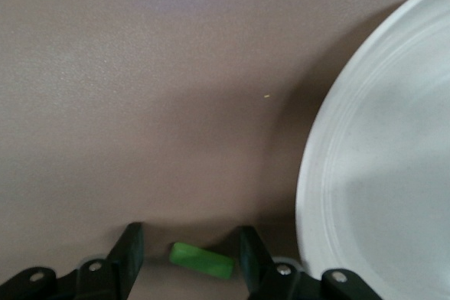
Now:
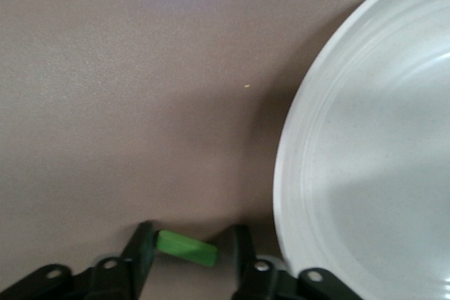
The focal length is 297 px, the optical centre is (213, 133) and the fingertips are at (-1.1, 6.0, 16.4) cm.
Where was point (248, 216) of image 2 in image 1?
[260, 218]
